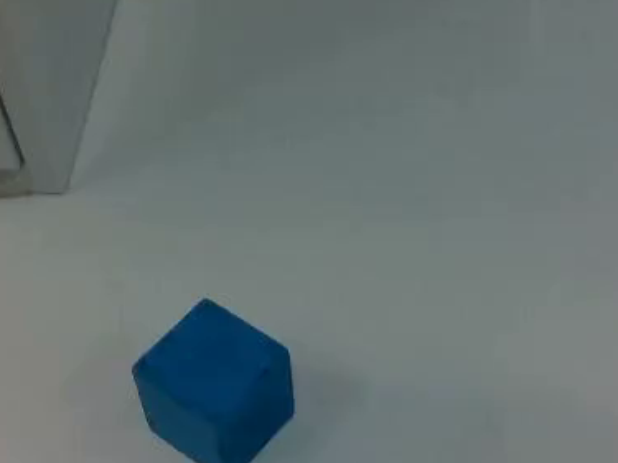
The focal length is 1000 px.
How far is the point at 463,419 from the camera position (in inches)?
18.42

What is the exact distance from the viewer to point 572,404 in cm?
47.1

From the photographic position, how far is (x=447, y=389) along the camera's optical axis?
480 mm

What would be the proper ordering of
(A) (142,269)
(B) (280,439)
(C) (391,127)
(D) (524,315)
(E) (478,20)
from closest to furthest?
(B) (280,439) < (D) (524,315) < (A) (142,269) < (C) (391,127) < (E) (478,20)

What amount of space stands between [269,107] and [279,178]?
65 mm

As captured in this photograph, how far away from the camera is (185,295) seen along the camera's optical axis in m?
0.531

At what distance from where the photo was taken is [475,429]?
464 mm

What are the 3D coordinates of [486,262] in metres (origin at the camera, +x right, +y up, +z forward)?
(0.095, -0.017, 0.536)

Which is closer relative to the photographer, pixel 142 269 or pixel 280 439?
pixel 280 439

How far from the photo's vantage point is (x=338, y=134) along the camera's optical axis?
0.614m

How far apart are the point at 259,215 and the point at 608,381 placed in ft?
0.688

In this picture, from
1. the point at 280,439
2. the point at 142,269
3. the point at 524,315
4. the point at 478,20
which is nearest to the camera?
the point at 280,439

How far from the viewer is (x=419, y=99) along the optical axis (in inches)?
24.95

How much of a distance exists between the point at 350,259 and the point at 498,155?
4.65 inches

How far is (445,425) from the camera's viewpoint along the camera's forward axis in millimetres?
466

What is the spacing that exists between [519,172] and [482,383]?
152 millimetres

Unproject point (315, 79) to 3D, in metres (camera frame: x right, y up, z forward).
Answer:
(0.004, 0.097, 0.652)

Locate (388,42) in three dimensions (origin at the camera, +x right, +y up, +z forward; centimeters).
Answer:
(5.2, 12.4, 67.6)

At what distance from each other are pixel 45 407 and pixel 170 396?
9.3cm

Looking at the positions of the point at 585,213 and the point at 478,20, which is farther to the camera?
the point at 478,20

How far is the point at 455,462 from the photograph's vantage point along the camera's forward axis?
45.3 centimetres

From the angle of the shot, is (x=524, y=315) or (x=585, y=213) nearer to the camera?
(x=524, y=315)

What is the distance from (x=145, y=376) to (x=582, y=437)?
201 mm
